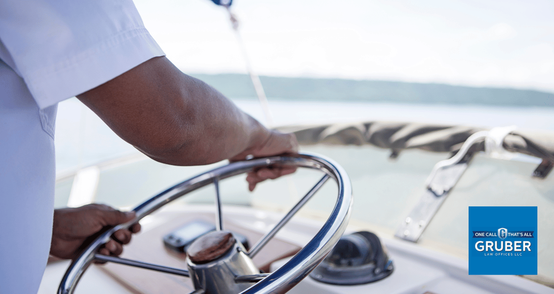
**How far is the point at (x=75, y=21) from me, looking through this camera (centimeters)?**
47.8 centimeters

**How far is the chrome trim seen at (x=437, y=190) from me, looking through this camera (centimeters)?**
113.3 centimeters

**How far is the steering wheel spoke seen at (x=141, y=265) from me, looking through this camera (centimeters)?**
68.7 centimeters

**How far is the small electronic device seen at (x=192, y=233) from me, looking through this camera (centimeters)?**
101.3 centimeters

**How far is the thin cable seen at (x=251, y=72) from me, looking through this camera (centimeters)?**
159.4 centimeters

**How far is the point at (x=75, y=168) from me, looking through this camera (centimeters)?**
153.6 centimeters

